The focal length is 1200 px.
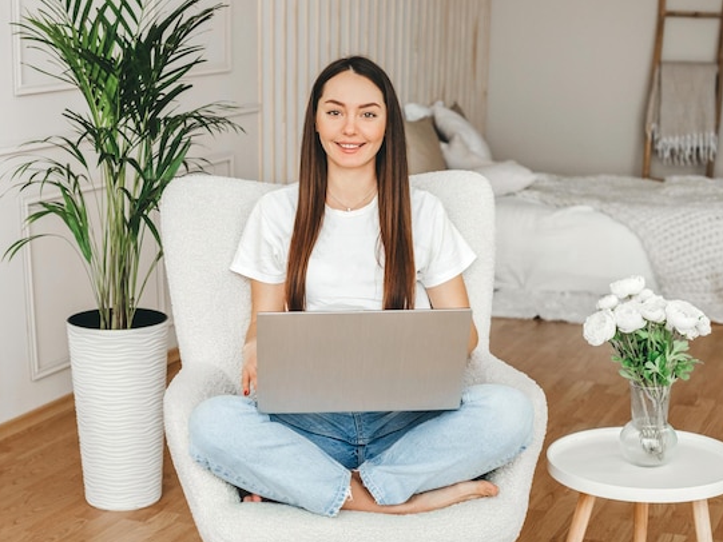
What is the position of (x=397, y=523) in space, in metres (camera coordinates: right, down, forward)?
(0.06, 0.40, 1.88)

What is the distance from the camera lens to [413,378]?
6.13 feet

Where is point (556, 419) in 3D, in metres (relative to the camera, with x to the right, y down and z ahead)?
(0.58, 0.44, 3.55)

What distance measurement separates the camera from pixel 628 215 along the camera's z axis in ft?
16.3

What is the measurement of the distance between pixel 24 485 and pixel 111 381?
1.37 ft

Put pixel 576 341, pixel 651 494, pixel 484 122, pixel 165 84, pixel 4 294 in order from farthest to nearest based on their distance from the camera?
pixel 484 122 > pixel 576 341 > pixel 4 294 > pixel 165 84 > pixel 651 494

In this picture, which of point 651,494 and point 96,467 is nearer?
point 651,494

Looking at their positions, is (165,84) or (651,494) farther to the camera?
(165,84)

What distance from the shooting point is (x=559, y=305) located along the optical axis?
4880 mm

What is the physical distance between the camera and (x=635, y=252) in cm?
493

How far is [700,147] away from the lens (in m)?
6.55

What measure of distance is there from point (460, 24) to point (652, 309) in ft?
15.6

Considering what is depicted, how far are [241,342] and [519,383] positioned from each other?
55 cm

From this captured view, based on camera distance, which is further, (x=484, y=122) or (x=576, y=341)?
(x=484, y=122)

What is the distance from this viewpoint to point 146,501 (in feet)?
9.35

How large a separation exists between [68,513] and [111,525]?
0.43ft

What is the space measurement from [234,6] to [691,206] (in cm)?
207

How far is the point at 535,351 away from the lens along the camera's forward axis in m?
4.34

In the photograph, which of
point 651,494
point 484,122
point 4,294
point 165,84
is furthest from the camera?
point 484,122

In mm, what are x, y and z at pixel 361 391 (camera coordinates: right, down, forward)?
(0, 188, 1859)

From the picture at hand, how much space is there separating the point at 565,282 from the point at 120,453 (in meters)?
2.66

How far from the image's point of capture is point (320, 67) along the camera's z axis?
193 inches

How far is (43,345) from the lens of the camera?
11.4 ft
